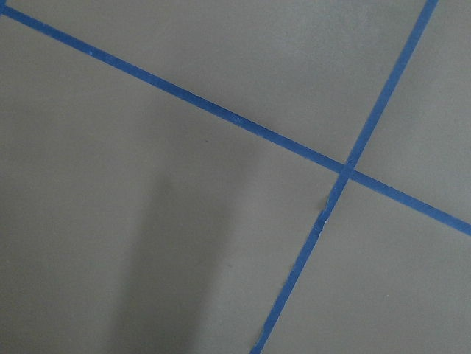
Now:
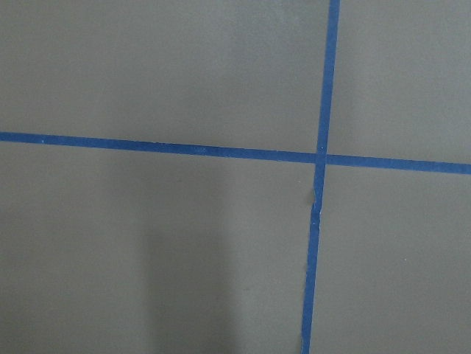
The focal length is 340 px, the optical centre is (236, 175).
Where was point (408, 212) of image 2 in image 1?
[408, 252]
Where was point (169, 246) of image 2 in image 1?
[172, 198]
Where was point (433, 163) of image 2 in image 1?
[449, 216]
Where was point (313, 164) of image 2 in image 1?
[337, 174]
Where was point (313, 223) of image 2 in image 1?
[315, 228]
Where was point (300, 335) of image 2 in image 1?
[262, 327]
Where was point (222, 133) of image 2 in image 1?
[263, 112]
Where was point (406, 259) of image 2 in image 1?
[388, 295]
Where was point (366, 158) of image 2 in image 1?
[388, 187]
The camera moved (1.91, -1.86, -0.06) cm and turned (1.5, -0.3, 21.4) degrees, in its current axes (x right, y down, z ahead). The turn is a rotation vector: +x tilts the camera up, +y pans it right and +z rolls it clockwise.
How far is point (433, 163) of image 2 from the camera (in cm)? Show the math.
Match in image 1: (449, 216)
Lens distortion: small
Without the rotation = (449, 216) rotated by (-1.5, 0.3, -21.4) degrees = (453, 144)
Disparity in x = 453 - 433 = 20 px
Pixels from centre = 453 - 236 = 217 px
Depth = (focal length * move right - pixels from centre * move ahead) / disparity = (340 * 1.91 - 217 * (-0.06)) / 20 = (649.4 - (-13.02)) / 20 = 662.42 / 20 = 33.1 cm
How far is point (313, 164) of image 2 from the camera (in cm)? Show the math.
Match in image 1: (337, 174)
Lens distortion: small
Without the rotation = (337, 174) rotated by (-1.5, 0.3, -21.4) degrees = (333, 146)
Disparity in x = 333 - 313 = 20 px
Pixels from centre = 333 - 236 = 97 px
Depth = (focal length * move right - pixels from centre * move ahead) / disparity = (340 * 1.91 - 97 * (-0.06)) / 20 = (649.4 - (-5.82)) / 20 = 655.22 / 20 = 32.8 cm
